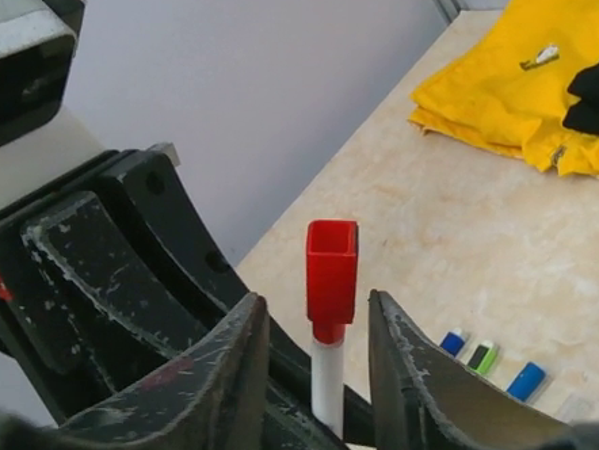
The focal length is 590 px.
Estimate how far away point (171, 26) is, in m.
0.727
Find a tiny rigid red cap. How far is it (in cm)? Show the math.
Pixel: (332, 235)
Edges: (306, 281), (355, 281)
Apparent size = 355 - 306 = 49 px
True size ≈ 1.2 cm
Depth = focal length · true size / apparent size = 590 · 1.2 / 49 = 14.4 cm
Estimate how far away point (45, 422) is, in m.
0.778
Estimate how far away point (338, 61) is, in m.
0.857
